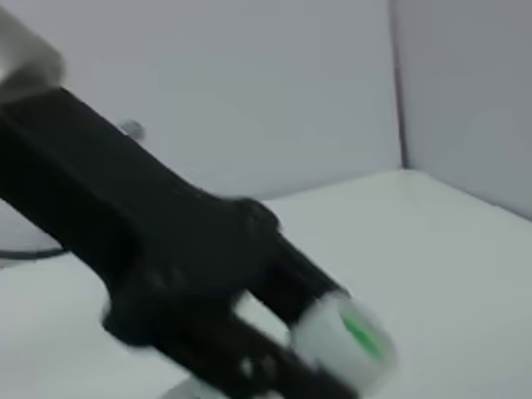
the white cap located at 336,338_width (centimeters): 3.4
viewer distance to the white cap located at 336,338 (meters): 0.415
